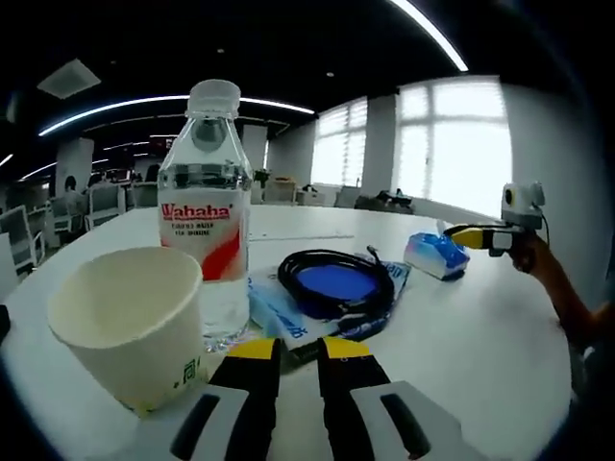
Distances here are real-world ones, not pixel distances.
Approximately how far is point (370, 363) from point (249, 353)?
0.056 m

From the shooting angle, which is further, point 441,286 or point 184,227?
point 441,286

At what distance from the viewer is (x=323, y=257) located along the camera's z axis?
28.0cm

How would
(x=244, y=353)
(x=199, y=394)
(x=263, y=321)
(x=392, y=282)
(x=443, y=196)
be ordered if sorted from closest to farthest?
(x=199, y=394), (x=244, y=353), (x=263, y=321), (x=392, y=282), (x=443, y=196)

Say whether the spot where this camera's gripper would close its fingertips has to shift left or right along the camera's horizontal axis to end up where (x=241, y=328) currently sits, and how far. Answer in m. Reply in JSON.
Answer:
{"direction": "left", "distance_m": 0.043}

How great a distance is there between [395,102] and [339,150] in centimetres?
162.0

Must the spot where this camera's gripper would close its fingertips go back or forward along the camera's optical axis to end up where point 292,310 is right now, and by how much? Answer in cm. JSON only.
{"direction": "forward", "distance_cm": 4.8}

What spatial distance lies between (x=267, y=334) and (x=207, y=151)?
13.9 cm

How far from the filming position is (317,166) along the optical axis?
178.48 inches

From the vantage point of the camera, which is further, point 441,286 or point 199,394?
point 441,286

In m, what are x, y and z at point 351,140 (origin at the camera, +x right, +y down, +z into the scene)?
(0.886, -1.943, 3.515)

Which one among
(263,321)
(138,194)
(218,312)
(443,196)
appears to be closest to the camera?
(218,312)

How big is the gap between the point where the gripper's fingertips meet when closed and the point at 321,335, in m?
0.035

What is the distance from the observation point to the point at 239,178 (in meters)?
0.106

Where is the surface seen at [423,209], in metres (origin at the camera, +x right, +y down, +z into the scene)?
(1.520, -0.409, 2.288)

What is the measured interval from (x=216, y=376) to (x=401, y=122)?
3.377 m

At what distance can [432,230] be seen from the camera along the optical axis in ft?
2.476

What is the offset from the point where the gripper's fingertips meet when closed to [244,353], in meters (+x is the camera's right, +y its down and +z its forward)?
(-0.026, 0.003, -0.041)

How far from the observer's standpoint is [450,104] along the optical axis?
1.651 m

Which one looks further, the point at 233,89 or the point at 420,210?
the point at 420,210

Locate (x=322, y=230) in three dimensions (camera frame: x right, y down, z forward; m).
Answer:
(0.047, -0.032, 0.563)

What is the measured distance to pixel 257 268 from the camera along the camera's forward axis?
0.292 metres

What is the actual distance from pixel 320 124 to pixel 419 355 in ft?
16.782

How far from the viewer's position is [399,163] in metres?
2.627

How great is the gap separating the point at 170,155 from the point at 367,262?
260 mm

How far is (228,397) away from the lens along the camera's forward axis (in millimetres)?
51

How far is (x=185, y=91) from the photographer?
2.562 m
